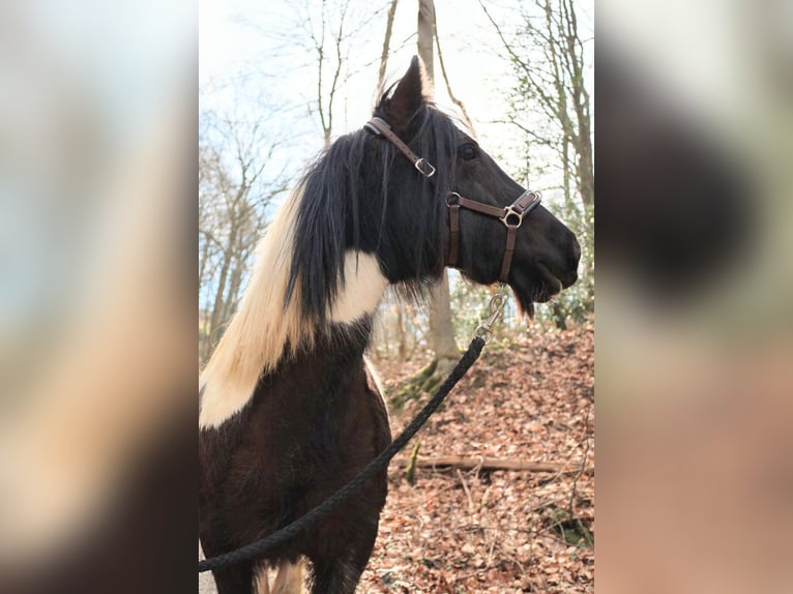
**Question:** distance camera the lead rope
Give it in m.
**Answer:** 2.5 m.

